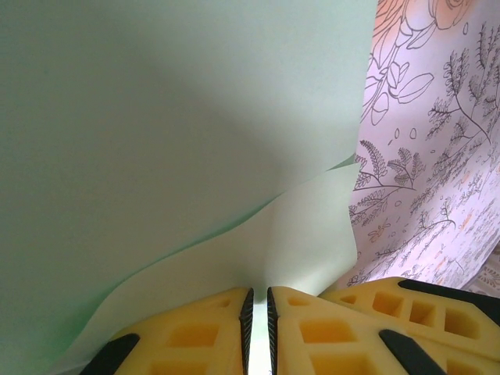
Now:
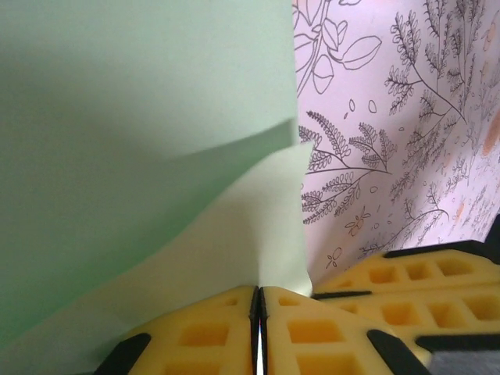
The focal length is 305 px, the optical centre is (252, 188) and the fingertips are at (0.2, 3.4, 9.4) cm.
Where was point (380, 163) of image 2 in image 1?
[408, 181]
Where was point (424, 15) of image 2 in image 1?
[476, 51]
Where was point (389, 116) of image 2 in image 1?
[425, 140]
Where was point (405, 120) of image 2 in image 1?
[438, 144]
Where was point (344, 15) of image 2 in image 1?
[408, 57]
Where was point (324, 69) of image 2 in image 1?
[382, 104]
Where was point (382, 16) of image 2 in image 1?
[439, 55]
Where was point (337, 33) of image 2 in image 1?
[399, 74]
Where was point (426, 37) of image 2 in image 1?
[473, 70]
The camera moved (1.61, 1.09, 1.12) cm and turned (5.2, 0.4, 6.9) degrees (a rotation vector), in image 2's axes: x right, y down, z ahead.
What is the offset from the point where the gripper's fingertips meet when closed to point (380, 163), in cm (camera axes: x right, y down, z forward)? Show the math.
Match in image 1: (408, 181)
Lens distortion: small
Without the rotation = (408, 181) rotated by (-5.2, -0.4, -6.9) degrees = (405, 190)
Disparity in y = 190 − 163 = 27 px
Pixels from centre = 190 − 188 = 2 px
Depth = (focal length × move down − pixels from centre × move ahead) / disparity = (305 × 1.09 − 2 × 1.12) / 27 = (332.45 − 2.24) / 27 = 330.21 / 27 = 12.2 cm
Right of the camera = (x − centre x) × depth / focal length = (380 − 252) × 12.2 / 305 = 5.1 cm
Down from the camera = (y − centre y) × depth / focal length = (163 − 188) × 12.2 / 305 = -1.0 cm
Offset = (right, down, depth) − fingertips = (5.1, -1.0, 12.2) − (0.2, 3.4, 9.4) = (4.9, -4.4, 2.8) cm
Between the fingers? no
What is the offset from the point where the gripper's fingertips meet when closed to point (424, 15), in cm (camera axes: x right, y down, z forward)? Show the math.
Match in image 1: (476, 51)
Lens distortion: small
Without the rotation = (476, 51) rotated by (-5.2, -0.4, -6.9) degrees = (449, 59)
Disparity in y = 59 − 15 = 44 px
Pixels from centre = 59 − 188 = -129 px
Depth = (focal length × move down − pixels from centre × move ahead) / disparity = (305 × 1.09 − (-129) × 1.12) / 44 = (332.45 − (-144.48)) / 44 = 476.93 / 44 = 10.8 cm
Right of the camera = (x − centre x) × depth / focal length = (424 − 252) × 10.8 / 305 = 6.1 cm
Down from the camera = (y − centre y) × depth / focal length = (15 − 188) × 10.8 / 305 = -6.1 cm
Offset = (right, down, depth) − fingertips = (6.1, -6.1, 10.8) − (0.2, 3.4, 9.4) = (5.9, -9.5, 1.4) cm
Between the fingers? no
